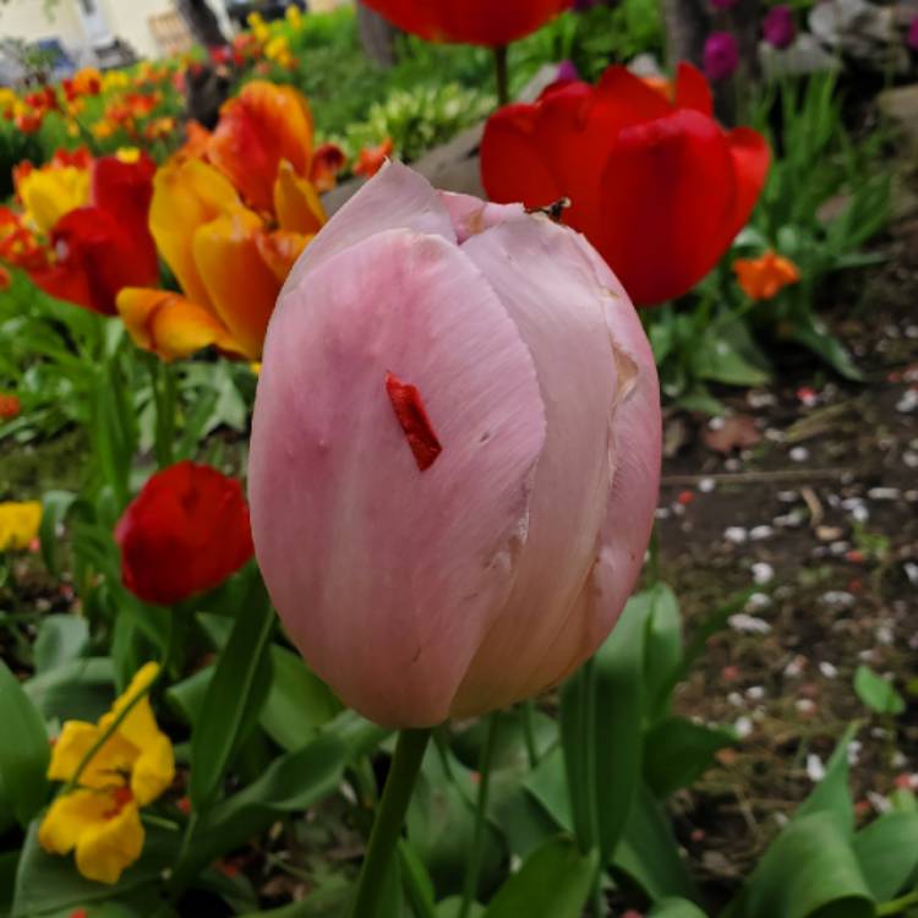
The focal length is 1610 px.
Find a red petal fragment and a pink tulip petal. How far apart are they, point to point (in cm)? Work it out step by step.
Red petal fragment: pixel (414, 421), depth ≈ 21.2 cm
Pink tulip petal: pixel (567, 455), depth ≈ 21.8 cm
Difference across the image ≈ 2.1 cm
Depth difference = 21.8 - 21.2 = 0.6 cm
Straight-line distance = √(difference across the image² + depth difference²) = √(2.1² + 0.6²) = 2.2 cm
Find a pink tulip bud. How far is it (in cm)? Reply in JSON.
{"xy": [449, 452], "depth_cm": 21.5}
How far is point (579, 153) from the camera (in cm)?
32.4
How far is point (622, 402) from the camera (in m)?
0.224
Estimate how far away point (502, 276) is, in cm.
21.8
